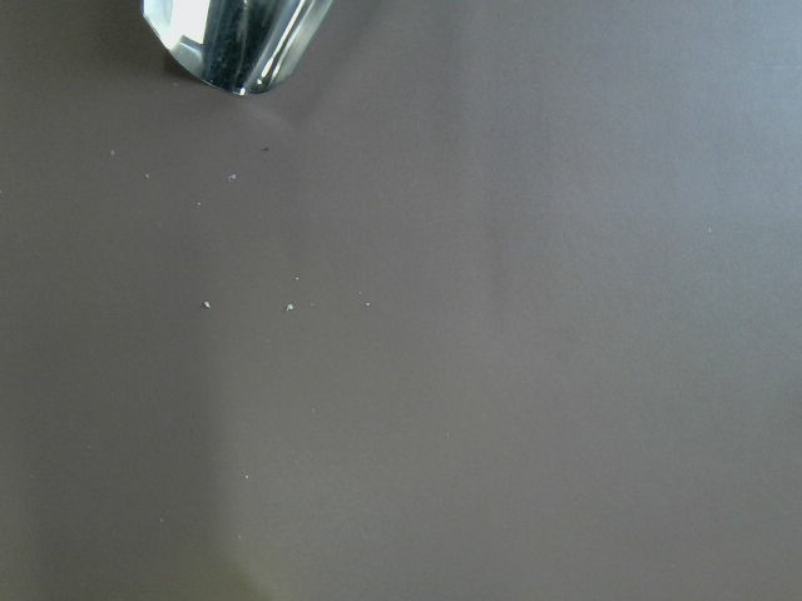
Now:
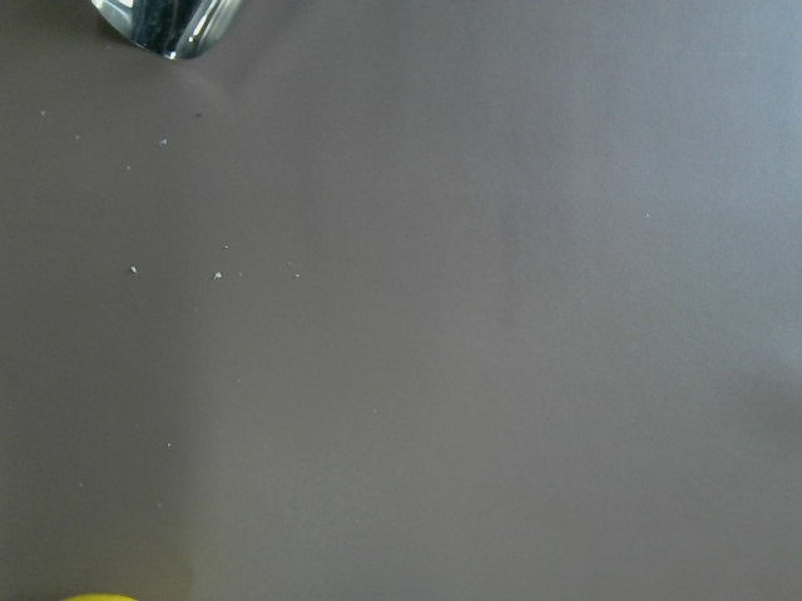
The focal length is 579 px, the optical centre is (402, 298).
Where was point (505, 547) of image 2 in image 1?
[579, 566]
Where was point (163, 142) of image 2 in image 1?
[232, 177]
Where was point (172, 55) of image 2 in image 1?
[241, 92]
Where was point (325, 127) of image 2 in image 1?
[390, 155]
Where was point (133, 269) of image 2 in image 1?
[206, 304]
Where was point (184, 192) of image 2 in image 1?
[255, 225]
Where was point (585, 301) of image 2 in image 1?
[652, 318]
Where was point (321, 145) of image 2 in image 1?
[387, 174]
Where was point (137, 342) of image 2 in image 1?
[212, 376]
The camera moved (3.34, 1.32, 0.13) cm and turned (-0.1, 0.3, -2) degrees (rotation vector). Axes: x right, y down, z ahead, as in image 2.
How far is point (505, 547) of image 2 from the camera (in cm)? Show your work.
Same point in image 1: (579, 566)
Lens distortion: small
Corrected for the turn = (579, 566) rotated by (0.1, -0.3, 2) degrees = (566, 570)
Disparity in x = 566 - 505 = 61 px
Pixels from centre = 566 - 402 = 164 px
Depth = (focal length * move right - pixels from centre * move ahead) / disparity = (579 * 3.34 - 164 * 0.13) / 61 = (1933.86 - 21.32) / 61 = 1912.54 / 61 = 31.4 cm
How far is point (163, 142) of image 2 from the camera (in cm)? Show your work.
Same point in image 1: (232, 177)
Lens distortion: small
Corrected for the turn = (232, 177) rotated by (0.1, -0.3, 2) degrees = (233, 170)
Disparity in x = 233 - 163 = 70 px
Pixels from centre = 233 - 402 = -169 px
Depth = (focal length * move right - pixels from centre * move ahead) / disparity = (579 * 3.34 - (-169) * 0.13) / 70 = (1933.86 - (-21.97)) / 70 = 1955.83 / 70 = 27.9 cm
